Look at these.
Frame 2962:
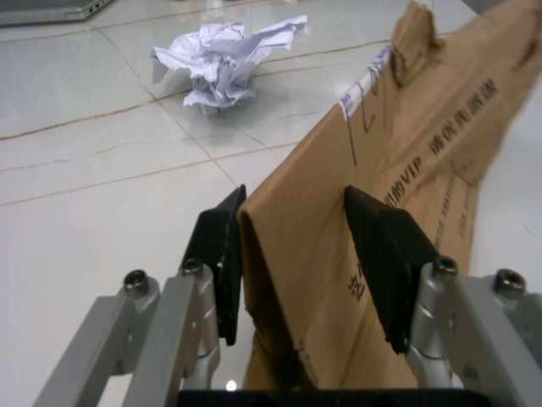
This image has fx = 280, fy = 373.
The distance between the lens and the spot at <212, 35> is 319 mm.
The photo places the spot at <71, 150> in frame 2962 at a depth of 283 mm.
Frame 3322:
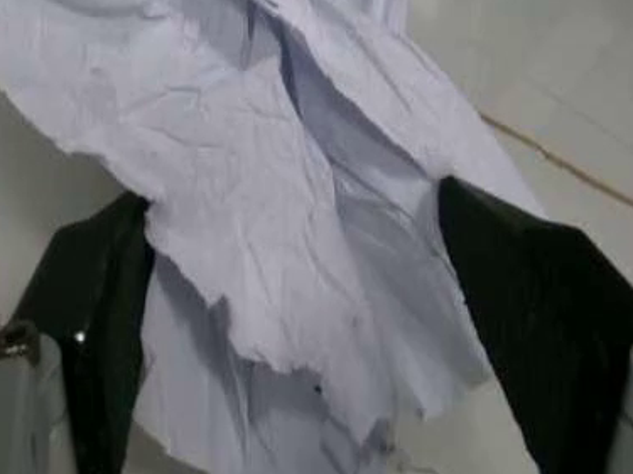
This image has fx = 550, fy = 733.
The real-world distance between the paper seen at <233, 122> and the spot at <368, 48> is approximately 41 mm.
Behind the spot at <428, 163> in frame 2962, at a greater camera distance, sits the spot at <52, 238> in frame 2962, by 42 mm.
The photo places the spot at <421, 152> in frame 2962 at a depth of 171 mm.
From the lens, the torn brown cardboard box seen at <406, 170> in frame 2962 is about 168 mm away.
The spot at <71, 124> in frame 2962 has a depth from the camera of 313 mm.
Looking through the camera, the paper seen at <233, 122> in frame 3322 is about 133 mm away.
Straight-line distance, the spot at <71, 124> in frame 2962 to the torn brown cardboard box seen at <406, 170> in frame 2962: 347 mm.
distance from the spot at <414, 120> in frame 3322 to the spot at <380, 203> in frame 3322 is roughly 19 mm
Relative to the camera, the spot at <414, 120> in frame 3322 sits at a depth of 148 mm.
